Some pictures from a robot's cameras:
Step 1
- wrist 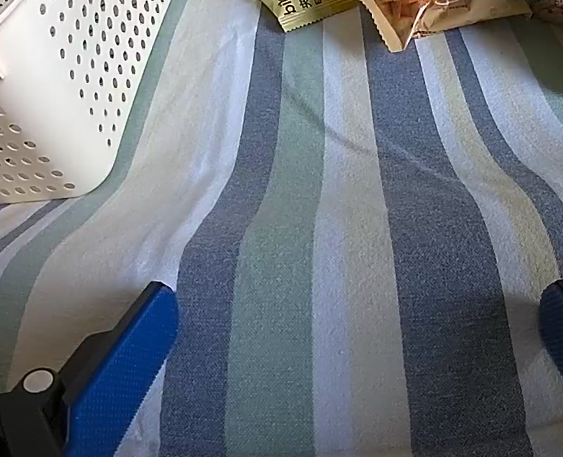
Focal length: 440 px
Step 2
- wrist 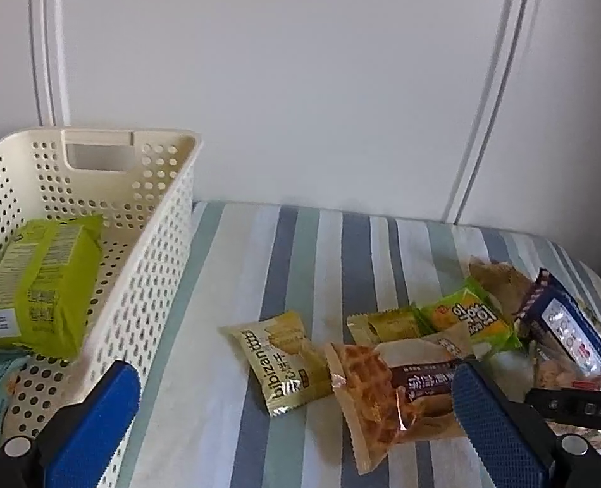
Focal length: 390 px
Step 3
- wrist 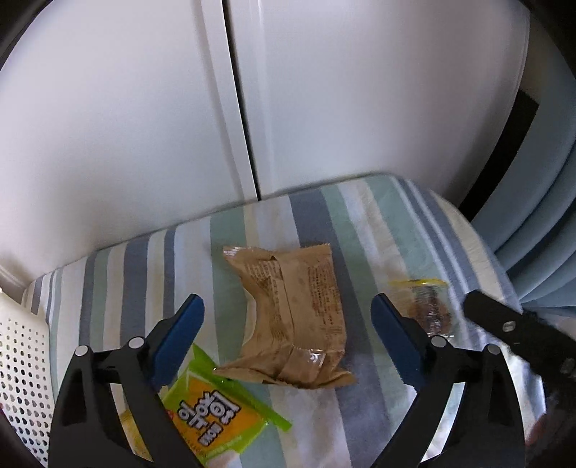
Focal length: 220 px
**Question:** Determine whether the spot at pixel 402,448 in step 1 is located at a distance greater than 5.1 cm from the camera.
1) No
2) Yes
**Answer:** 2)

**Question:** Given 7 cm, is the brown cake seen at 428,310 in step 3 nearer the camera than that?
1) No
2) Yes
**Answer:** 1)

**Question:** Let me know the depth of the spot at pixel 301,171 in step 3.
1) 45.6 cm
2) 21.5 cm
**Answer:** 2)

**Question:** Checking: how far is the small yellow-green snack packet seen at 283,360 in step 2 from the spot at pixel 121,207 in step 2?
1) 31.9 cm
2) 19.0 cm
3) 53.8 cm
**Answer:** 2)

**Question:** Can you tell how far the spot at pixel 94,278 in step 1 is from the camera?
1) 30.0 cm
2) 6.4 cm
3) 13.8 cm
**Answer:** 3)

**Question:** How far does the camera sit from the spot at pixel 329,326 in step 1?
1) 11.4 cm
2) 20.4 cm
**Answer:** 1)

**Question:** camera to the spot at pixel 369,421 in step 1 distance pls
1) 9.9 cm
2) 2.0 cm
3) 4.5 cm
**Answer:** 1)

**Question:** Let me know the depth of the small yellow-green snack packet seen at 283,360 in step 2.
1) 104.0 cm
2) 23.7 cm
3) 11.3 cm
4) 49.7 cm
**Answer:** 2)

